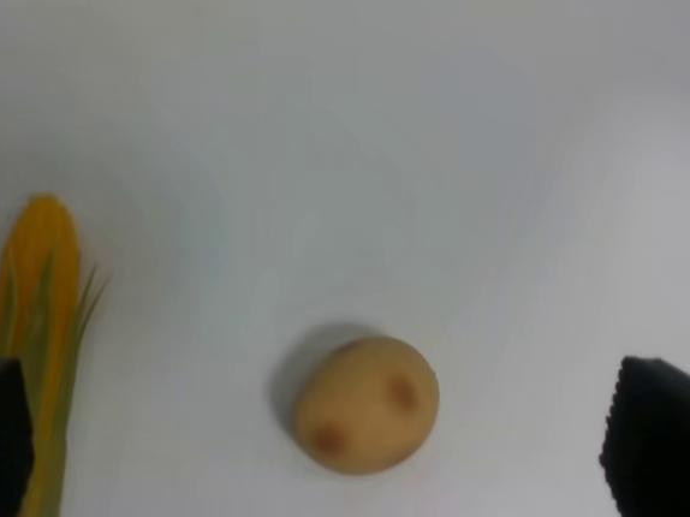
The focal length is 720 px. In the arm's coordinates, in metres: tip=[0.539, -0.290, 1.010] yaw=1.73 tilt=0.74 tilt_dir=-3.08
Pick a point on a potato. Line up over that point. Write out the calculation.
Potato: at (368, 405)
Where the gripper would land: (266, 470)
Gap right in the image ≈ 0.045 m
Gap up in the image ≈ 0.027 m
Image right, in the arm's axes = (cos(yaw), sin(yaw)) = (cos(1.73), sin(1.73)) = (-0.159, 0.987)
Image up, in the arm's axes = (-sin(yaw), cos(yaw)) = (-0.987, -0.159)
Move = gap right * image right + gap up * image up = 0.045 * (-0.159, 0.987) + 0.027 * (-0.987, -0.159) = (-0.034, 0.040) m
Goal = tip + move = (0.539, -0.290) + (-0.034, 0.040) = (0.505, -0.250) m
Distance to move = sqrt((-0.034)^2 + 0.040^2) = 0.052 m
Lined up already (within 0.02 m)? 0.052 >= 0.02, so no
